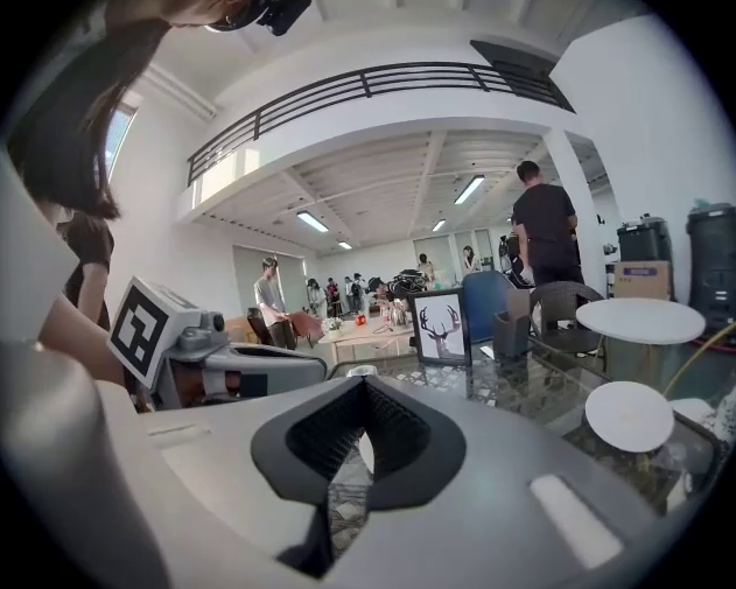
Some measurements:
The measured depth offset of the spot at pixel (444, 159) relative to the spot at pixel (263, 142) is 0.70 m.
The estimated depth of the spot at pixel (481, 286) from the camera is 1.12 m.
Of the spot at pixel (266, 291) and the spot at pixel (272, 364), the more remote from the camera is the spot at pixel (266, 291).
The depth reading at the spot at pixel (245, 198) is 2.32 m.
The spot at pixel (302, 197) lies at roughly 2.77 m from the camera.
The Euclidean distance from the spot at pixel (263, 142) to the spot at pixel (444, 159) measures 2.54 m.
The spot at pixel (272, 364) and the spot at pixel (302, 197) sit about 3.36 m from each other.
